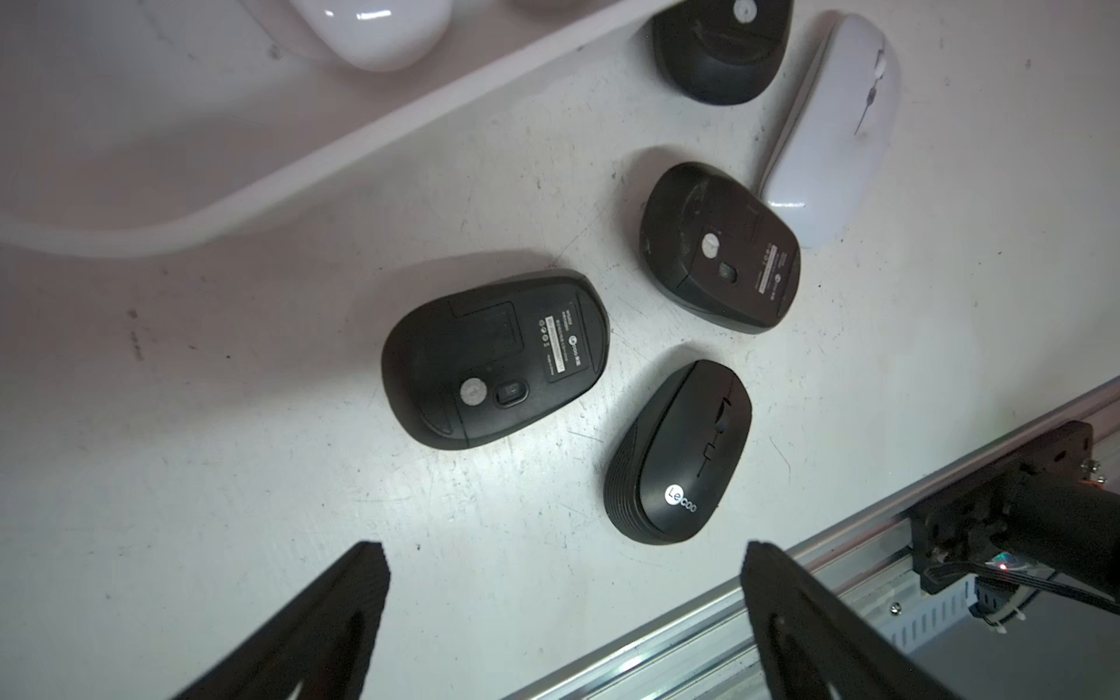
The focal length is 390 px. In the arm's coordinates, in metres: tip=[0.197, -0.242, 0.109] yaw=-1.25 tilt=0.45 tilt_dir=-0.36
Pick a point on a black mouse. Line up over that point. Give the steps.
Black mouse: at (674, 460)
Spot straight below the gripper: (501, 429)
Error right in the picture ≈ 0.079 m
Error up in the picture ≈ -0.014 m
Picture right, in the arm's axes = (cos(yaw), sin(yaw)) = (cos(-1.25), sin(-1.25)) = (0.315, -0.949)
Picture up, in the arm's axes = (-sin(yaw), cos(yaw)) = (0.949, 0.315)
Move = error right × picture right + error up × picture up = 0.079 × (0.315, -0.949) + (-0.014) × (0.949, 0.315) = (0.012, -0.079) m
Target = tip + move = (0.197, -0.242) + (0.012, -0.079) = (0.209, -0.321) m
Distance to move = √(0.012² + (-0.079)²) = 0.080 m
Already lined up (within 0.02 m)? 0.080 ≥ 0.02, so no
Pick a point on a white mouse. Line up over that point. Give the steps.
White mouse: at (834, 137)
Spot straight below the gripper: (501, 429)
Error right in the picture ≈ 0.171 m
Error up in the picture ≈ 0.136 m
Picture right, in the arm's axes = (cos(yaw), sin(yaw)) = (cos(-1.25), sin(-1.25)) = (0.315, -0.949)
Picture up, in the arm's axes = (-sin(yaw), cos(yaw)) = (0.949, 0.315)
Move = error right × picture right + error up × picture up = 0.171 × (0.315, -0.949) + 0.136 × (0.949, 0.315) = (0.183, -0.119) m
Target = tip + move = (0.197, -0.242) + (0.183, -0.119) = (0.380, -0.361) m
Distance to move = √(0.183² + (-0.119)²) = 0.218 m
Already lined up (within 0.02 m)? 0.218 ≥ 0.02, so no
